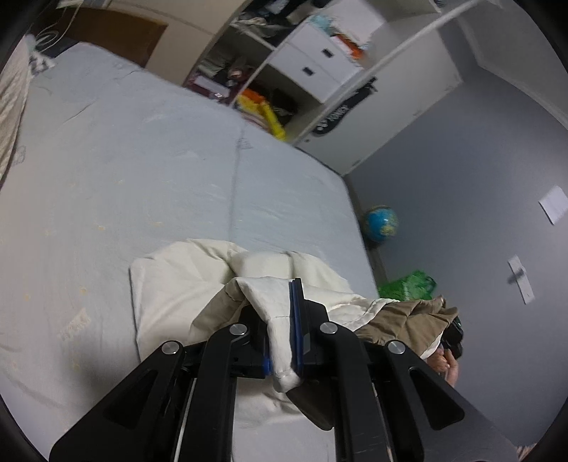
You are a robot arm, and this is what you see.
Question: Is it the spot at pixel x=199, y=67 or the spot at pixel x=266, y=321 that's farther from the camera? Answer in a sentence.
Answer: Of the spot at pixel x=199, y=67 and the spot at pixel x=266, y=321, the one farther from the camera is the spot at pixel x=199, y=67.

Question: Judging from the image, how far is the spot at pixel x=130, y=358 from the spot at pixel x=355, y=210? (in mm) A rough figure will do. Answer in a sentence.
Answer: The Euclidean distance from the spot at pixel x=130, y=358 to the spot at pixel x=355, y=210 measures 2133mm.

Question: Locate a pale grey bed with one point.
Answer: x=141, y=177

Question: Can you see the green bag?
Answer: Yes

